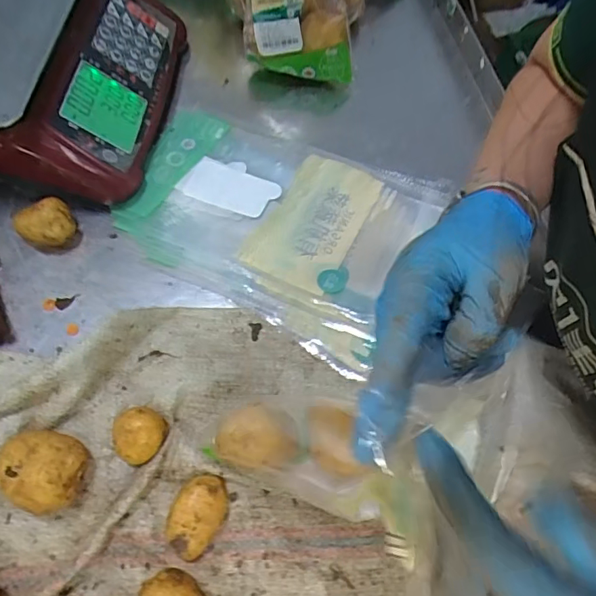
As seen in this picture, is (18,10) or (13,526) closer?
(13,526)

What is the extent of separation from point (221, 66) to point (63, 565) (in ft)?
1.90

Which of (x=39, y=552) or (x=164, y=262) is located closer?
(x=39, y=552)

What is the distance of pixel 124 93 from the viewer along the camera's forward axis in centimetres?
57.4

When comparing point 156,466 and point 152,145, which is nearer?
point 156,466

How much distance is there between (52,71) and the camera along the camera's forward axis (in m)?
0.53

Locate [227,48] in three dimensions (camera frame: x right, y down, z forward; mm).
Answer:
(-89, -315, 627)

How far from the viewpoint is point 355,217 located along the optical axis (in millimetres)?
586

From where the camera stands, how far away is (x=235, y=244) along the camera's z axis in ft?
1.85

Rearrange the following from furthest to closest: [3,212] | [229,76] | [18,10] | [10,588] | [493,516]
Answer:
[229,76] → [3,212] → [18,10] → [10,588] → [493,516]

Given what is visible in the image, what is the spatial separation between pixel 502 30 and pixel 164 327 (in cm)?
220.8

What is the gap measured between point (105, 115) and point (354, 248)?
1.046 feet

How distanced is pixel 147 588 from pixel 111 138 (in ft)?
1.47

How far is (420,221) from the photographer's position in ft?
1.96

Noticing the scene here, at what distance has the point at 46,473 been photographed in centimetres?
41.5

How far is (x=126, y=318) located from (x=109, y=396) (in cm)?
8.0

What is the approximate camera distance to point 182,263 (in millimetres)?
556

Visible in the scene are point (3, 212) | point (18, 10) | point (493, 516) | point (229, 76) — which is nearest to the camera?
point (493, 516)

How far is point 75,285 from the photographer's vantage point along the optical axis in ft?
1.79

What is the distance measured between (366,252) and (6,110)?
396 mm

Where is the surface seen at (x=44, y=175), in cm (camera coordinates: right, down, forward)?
(-27.1, -13.0, 53.1)

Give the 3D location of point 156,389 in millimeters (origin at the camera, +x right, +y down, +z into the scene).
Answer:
(-139, 90, 489)

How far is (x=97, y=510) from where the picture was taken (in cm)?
45.4
